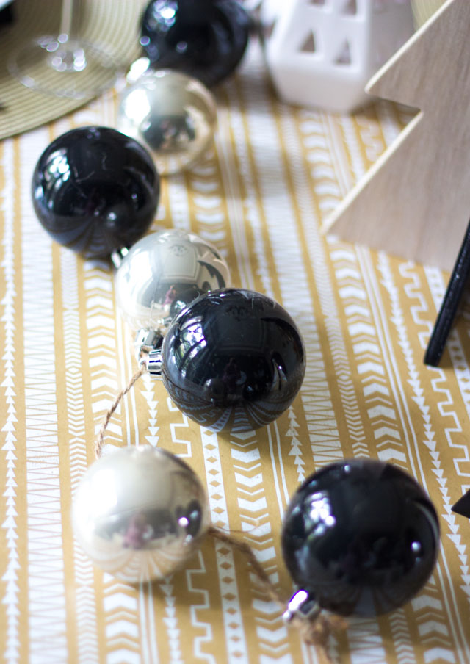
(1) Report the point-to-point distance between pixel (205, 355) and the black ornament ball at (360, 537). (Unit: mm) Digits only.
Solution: 105
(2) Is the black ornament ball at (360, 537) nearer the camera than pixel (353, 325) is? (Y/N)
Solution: Y
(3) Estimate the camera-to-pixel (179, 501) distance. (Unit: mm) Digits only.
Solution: 437
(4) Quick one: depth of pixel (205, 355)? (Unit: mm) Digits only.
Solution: 471
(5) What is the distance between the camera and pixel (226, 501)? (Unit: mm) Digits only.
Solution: 496
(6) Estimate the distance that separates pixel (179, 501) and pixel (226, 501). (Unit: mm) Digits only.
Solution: 63
